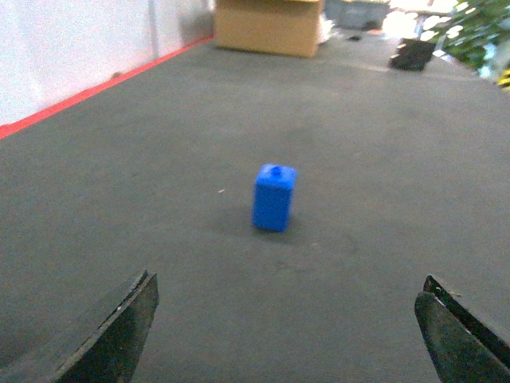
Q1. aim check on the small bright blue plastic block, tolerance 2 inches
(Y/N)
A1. N.

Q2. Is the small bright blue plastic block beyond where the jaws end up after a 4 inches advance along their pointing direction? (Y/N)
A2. Y.

